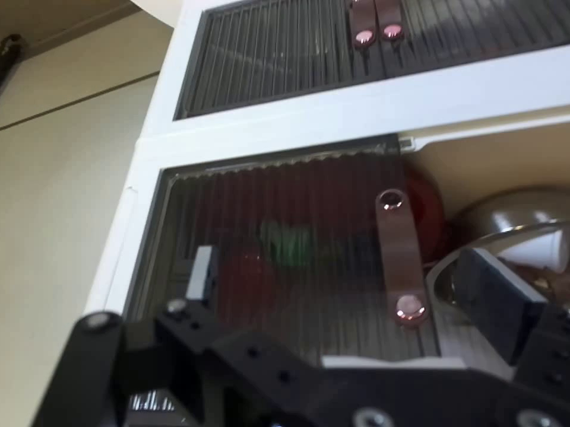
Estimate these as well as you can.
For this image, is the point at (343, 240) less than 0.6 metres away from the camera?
yes
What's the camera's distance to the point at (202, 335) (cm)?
It's 10 centimetres away.
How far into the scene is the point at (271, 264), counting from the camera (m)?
Approximately 0.31 metres.
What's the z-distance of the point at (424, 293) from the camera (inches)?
I'd estimate 10 inches.
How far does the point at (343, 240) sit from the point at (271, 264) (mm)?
Just about 54 millimetres.
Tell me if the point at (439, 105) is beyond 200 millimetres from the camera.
yes
